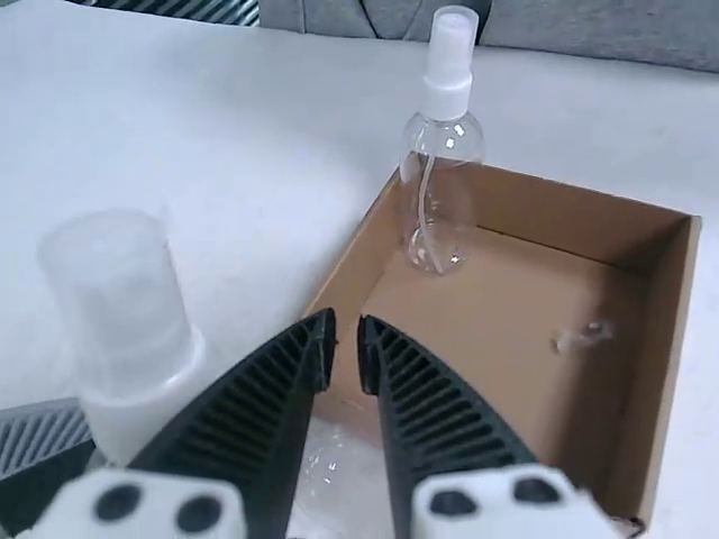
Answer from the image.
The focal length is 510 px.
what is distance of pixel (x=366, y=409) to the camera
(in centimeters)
26 centimeters
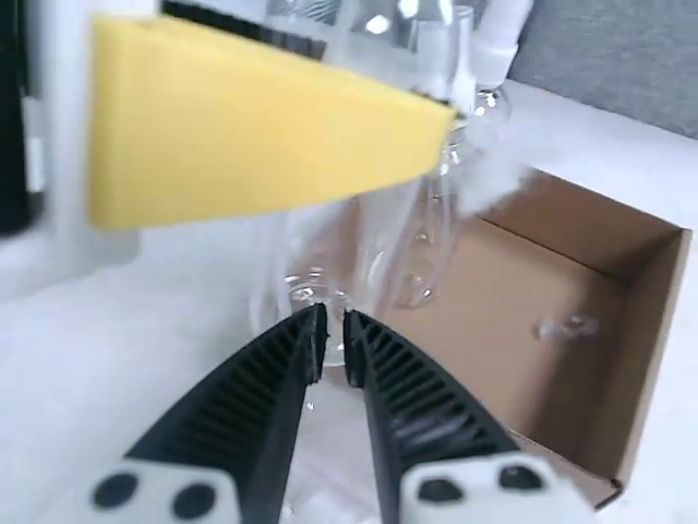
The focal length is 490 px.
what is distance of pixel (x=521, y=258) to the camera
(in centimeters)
31 centimeters
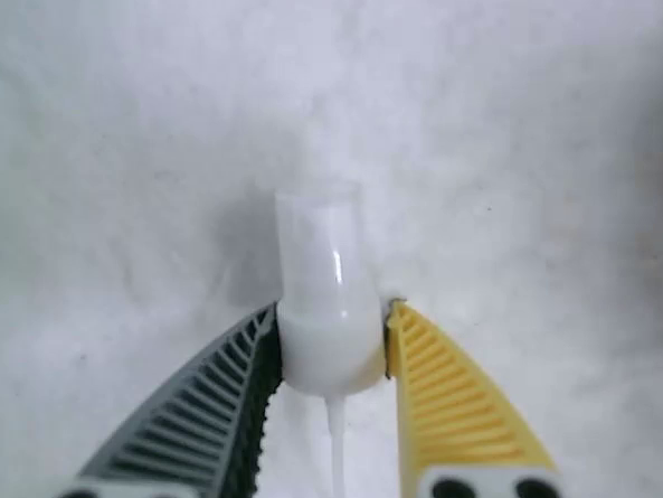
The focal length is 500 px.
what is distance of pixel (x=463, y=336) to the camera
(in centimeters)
14 centimeters
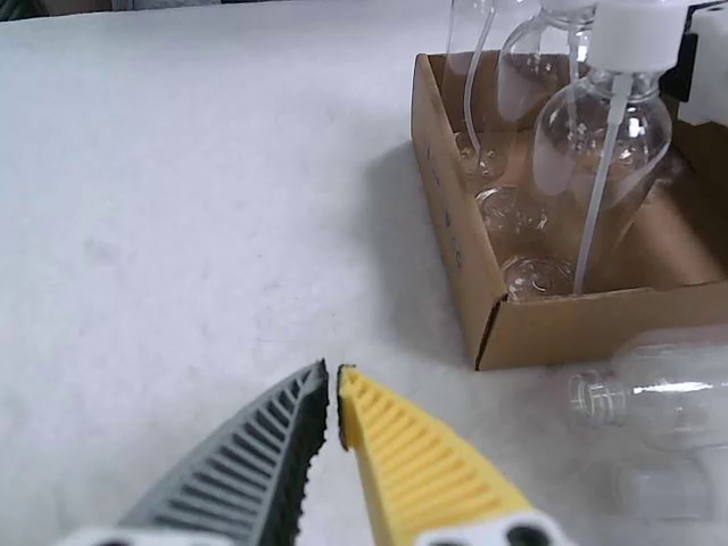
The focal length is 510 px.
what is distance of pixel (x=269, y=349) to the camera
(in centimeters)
21 centimeters
